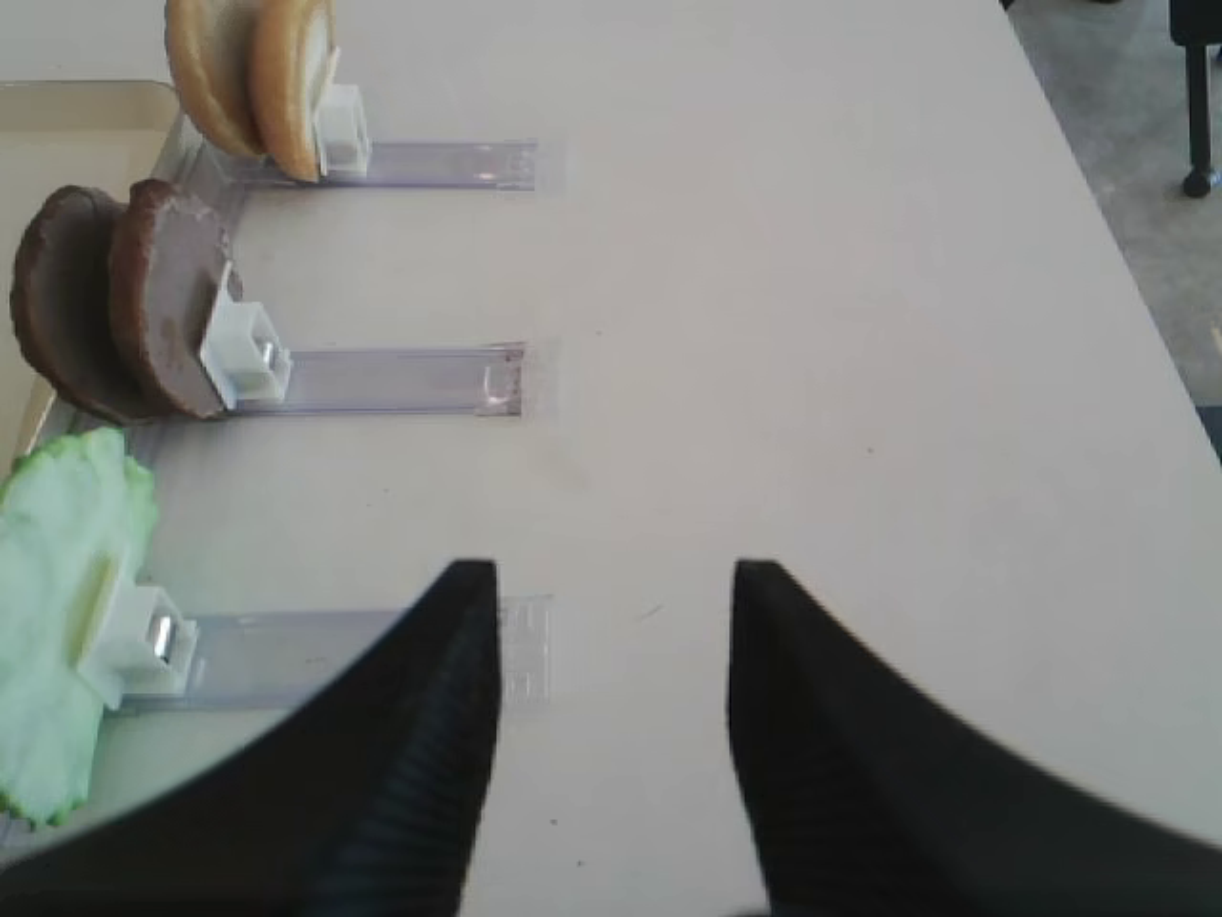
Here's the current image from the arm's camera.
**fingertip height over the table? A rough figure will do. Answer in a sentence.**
The tips are 0.20 m up.

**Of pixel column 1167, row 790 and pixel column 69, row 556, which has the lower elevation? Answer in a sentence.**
Pixel column 1167, row 790 is lower.

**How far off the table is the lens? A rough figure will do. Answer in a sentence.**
It's 0.32 m up.

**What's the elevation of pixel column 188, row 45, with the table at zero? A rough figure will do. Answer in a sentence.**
Its height is 0.09 m.

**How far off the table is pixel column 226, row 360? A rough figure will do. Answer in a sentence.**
It's 0.03 m up.

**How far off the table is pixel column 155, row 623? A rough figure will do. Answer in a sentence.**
Its height is 0.03 m.

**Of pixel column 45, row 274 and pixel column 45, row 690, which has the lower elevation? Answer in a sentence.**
It's pixel column 45, row 690.

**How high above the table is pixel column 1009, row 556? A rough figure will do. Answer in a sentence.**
It's 0.00 m up.

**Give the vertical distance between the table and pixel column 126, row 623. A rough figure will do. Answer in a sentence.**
Its height is 0.04 m.

